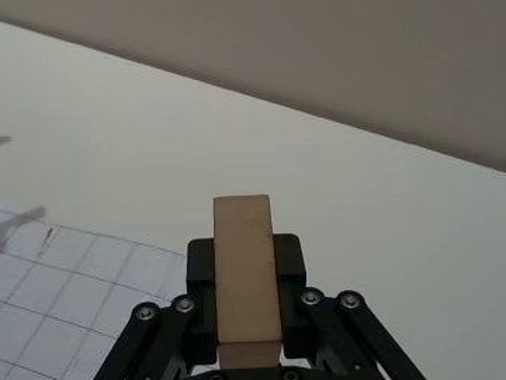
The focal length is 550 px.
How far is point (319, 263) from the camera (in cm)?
31.8
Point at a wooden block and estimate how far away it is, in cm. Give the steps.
Pixel: (250, 337)
Edges: (217, 283), (276, 279)
Size in pixels = √((276 - 217)² + (283 - 279)²) = 59 px
Real size ≈ 1.6 cm
Depth = focal length × real size / size in pixels = 550 × 1.6 / 59 = 14.9 cm
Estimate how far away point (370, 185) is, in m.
0.36
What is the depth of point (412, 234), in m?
0.34
